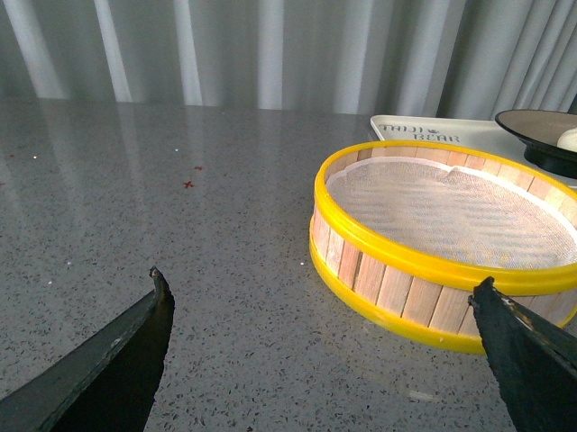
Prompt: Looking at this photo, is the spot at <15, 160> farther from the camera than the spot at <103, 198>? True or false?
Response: True

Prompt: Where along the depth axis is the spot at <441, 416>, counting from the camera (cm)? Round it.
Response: 19 centimetres

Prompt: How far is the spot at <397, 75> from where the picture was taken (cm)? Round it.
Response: 69 centimetres

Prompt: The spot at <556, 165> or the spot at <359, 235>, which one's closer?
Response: The spot at <359, 235>

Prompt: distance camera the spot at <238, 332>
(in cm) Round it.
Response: 24 centimetres

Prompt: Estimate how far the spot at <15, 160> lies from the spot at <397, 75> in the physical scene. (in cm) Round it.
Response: 64 centimetres

